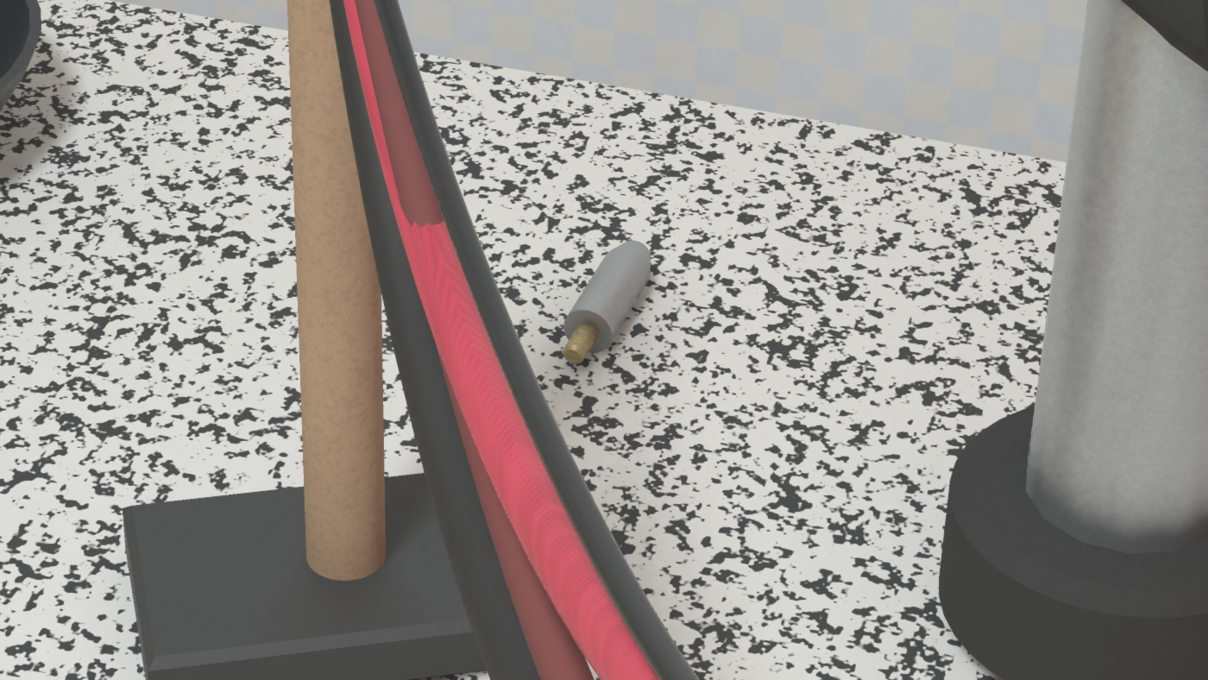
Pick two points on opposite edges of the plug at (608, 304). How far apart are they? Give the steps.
Actual span: about 1.2 cm
Endpoints: (584, 289), (626, 315)
Apparent span = sqrt((626 - 584)^2 + (315 - 289)^2) = 49 px
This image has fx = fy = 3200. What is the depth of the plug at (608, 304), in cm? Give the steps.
Depth = focal length * actual span / apparent span = 3200 * 1.2 / 49 = 78.4 cm
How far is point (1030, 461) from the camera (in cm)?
67.5
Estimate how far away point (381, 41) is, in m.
0.539
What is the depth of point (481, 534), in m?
0.487
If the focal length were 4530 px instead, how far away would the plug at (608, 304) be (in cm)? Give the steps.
Depth = focal length * actual span / apparent span = 4530 * 1.2 / 49 = 110.9 cm
